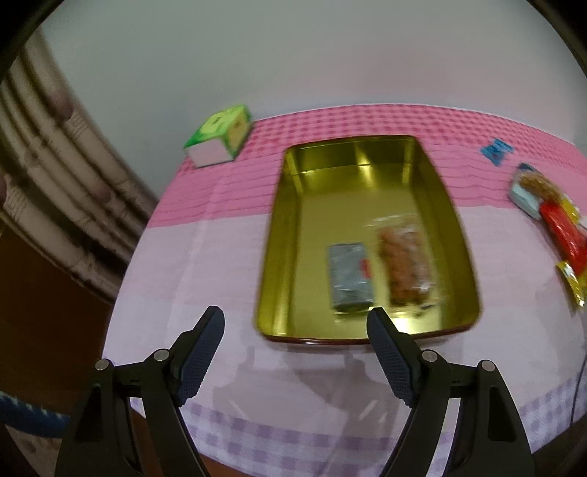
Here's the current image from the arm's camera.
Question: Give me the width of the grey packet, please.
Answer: Approx. 1.4 inches.

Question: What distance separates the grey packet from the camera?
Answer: Approx. 7.4 inches.

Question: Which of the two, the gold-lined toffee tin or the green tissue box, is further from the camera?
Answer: The green tissue box.

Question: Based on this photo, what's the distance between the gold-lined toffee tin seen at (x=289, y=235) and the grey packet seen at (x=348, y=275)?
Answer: Approx. 3.5 inches.

